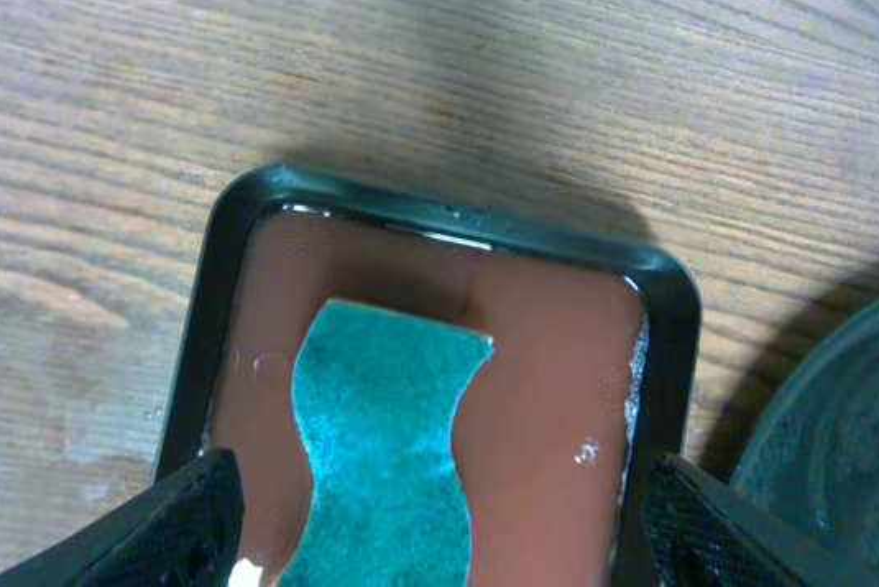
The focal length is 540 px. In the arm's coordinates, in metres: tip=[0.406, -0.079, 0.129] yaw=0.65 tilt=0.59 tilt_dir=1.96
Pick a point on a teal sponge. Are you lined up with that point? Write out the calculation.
Teal sponge: at (383, 431)
Going straight down, the gripper lands at: (393, 413)
Offset right in the picture ≈ -0.004 m
Offset up in the picture ≈ -0.007 m
Picture right, in the arm's axes = (cos(yaw), sin(yaw)) = (cos(0.65), sin(0.65)) = (0.796, 0.605)
Picture up, in the arm's axes = (-sin(yaw), cos(yaw)) = (-0.605, 0.796)
Move = offset right × picture right + offset up × picture up = -0.004 × (0.796, 0.605) + (-0.007) × (-0.605, 0.796) = (0.001, -0.008) m
Goal = tip + move = (0.406, -0.079) + (0.001, -0.008) = (0.407, -0.087) m
Distance to move = √(0.001² + (-0.008)²) = 0.008 m
Lined up (within 0.02 m)? 0.008 < 0.02, so yes
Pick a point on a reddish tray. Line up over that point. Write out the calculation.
Reddish tray: at (457, 217)
Going straight down, the gripper lands at: (393, 413)
Offset right in the picture ≈ 0.023 m
Offset up in the picture ≈ 0.075 m
Picture right, in the arm's axes = (cos(yaw), sin(yaw)) = (cos(0.65), sin(0.65)) = (0.796, 0.605)
Picture up, in the arm's axes = (-sin(yaw), cos(yaw)) = (-0.605, 0.796)
Move = offset right × picture right + offset up × picture up = 0.023 × (0.796, 0.605) + 0.075 × (-0.605, 0.796) = (-0.027, 0.074) m
Goal = tip + move = (0.406, -0.079) + (-0.027, 0.074) = (0.379, -0.005) m
Distance to move = √((-0.027)² + 0.074²) = 0.079 m
Lined up before moving (within 0.02 m)? 0.079 ≥ 0.02, so no
